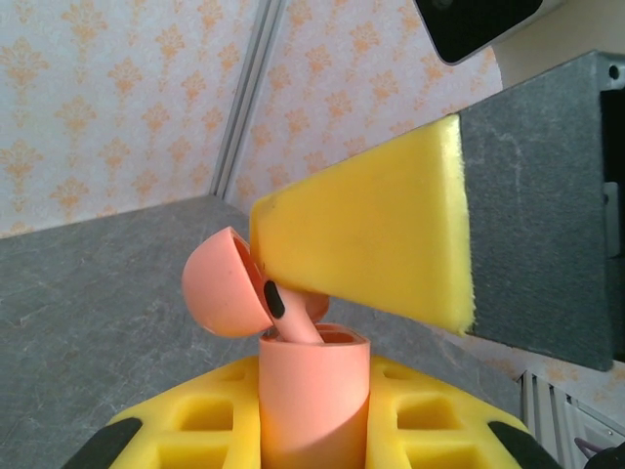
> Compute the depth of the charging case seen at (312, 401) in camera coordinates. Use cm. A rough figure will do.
~6 centimeters.
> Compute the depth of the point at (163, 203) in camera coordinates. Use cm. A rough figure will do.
~78 centimeters.
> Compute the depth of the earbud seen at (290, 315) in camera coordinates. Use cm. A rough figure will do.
~7 centimeters.
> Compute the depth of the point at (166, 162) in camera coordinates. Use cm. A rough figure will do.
~74 centimeters.
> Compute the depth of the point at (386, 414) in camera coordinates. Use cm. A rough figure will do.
~6 centimeters.
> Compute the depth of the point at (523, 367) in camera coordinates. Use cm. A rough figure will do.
~69 centimeters.
